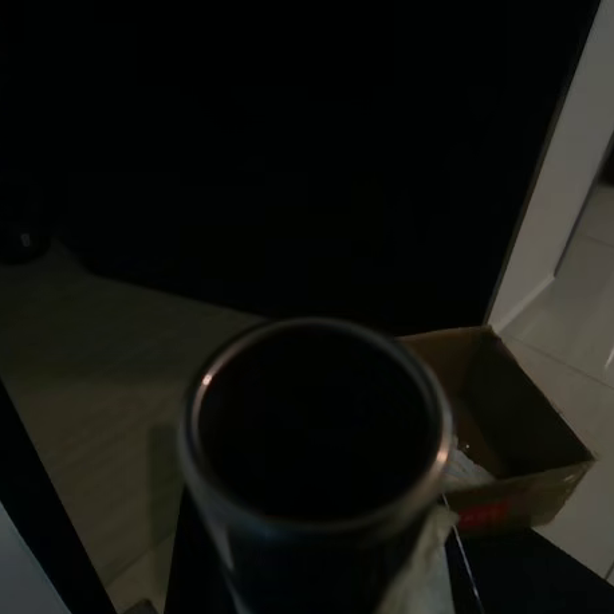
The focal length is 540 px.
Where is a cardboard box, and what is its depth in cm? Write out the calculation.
Location: (487, 372)
Opposite edges: (476, 327), (533, 524)
Apparent size = √((533 − 476)² + (524 − 327)²) = 205 px
Actual size ≈ 30.9 cm
Distance = focal length × actual size ÷ apparent size = 540 × 30.9 ÷ 205 = 81.4 cm
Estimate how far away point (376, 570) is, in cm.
7.5
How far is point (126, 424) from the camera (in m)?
0.930
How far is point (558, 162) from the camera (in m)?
0.793
